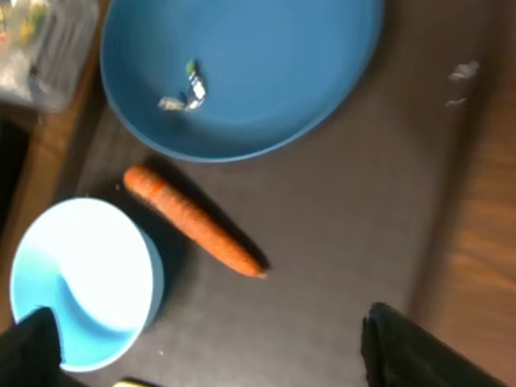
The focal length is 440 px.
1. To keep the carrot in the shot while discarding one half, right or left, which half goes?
Right
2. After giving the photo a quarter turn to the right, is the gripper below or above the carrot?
Below
